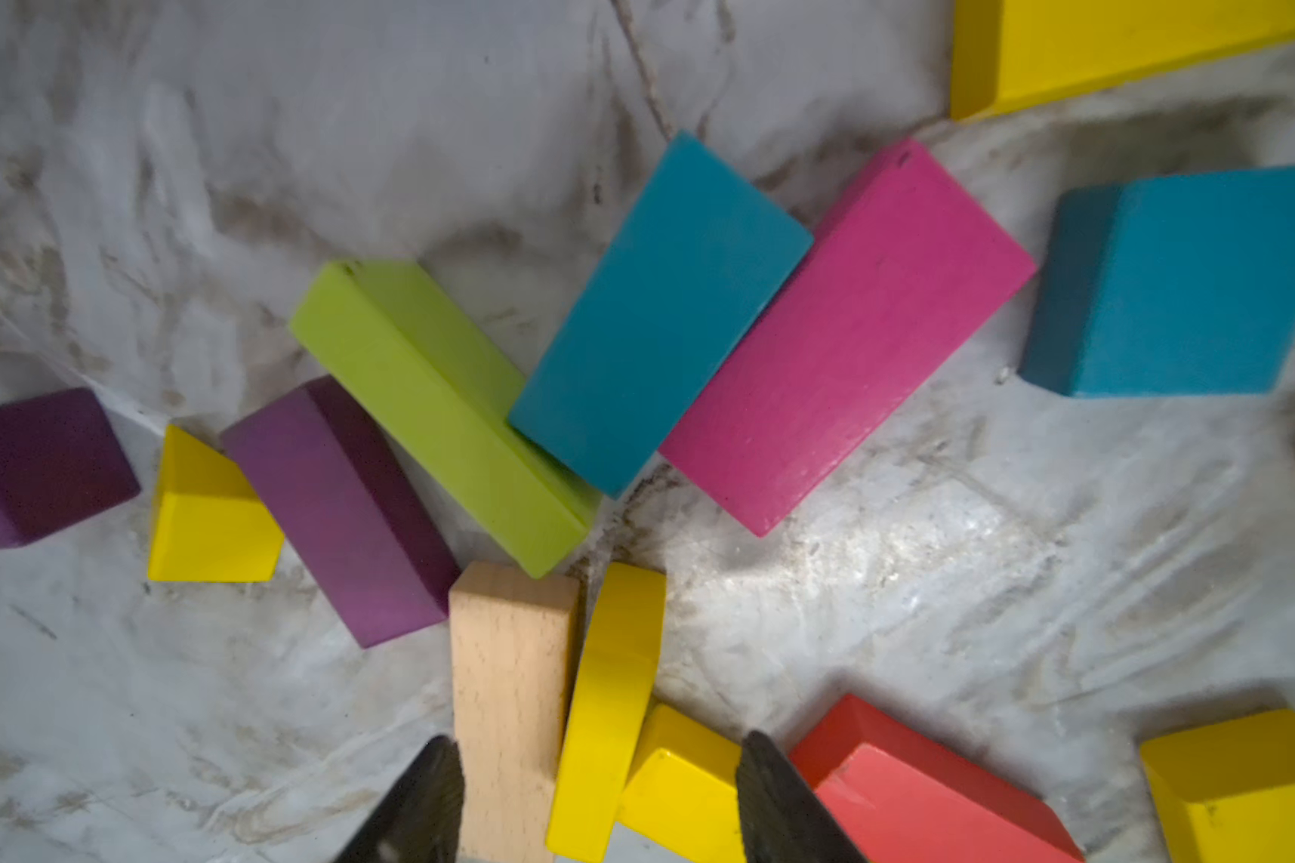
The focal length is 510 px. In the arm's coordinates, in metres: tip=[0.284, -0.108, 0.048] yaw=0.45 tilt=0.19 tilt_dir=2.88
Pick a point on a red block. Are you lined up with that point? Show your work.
Red block: at (935, 819)
Spot straight below the gripper: (609, 713)
Gap right in the image ≈ 0.075 m
Gap up in the image ≈ -0.032 m
Image right, in the arm's axes = (cos(yaw), sin(yaw)) = (cos(0.45), sin(0.45)) = (0.900, 0.435)
Image up, in the arm's axes = (-sin(yaw), cos(yaw)) = (-0.435, 0.900)
Move = gap right × image right + gap up × image up = 0.075 × (0.900, 0.435) + (-0.032) × (-0.435, 0.900) = (0.081, 0.004) m
New position = tip + move = (0.284, -0.108) + (0.081, 0.004) = (0.365, -0.104) m
Length of the move = √(0.081² + 0.004²) = 0.081 m
Lined up (within 0.02 m)? 0.081 ≥ 0.02, so no
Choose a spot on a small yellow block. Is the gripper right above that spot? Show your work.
Small yellow block: at (1035, 51)
Spot straight below the gripper: (609, 713)
Gap right in the image ≈ 0.057 m
Gap up in the image ≈ 0.107 m
Image right, in the arm's axes = (cos(yaw), sin(yaw)) = (cos(0.45), sin(0.45)) = (0.900, 0.435)
Image up, in the arm's axes = (-sin(yaw), cos(yaw)) = (-0.435, 0.900)
Move = gap right × image right + gap up × image up = 0.057 × (0.900, 0.435) + 0.107 × (-0.435, 0.900) = (0.005, 0.121) m
New position = tip + move = (0.284, -0.108) + (0.005, 0.121) = (0.289, 0.013) m
Length of the move = √(0.005² + 0.121²) = 0.121 m
Lined up (within 0.02 m)? 0.121 ≥ 0.02, so no
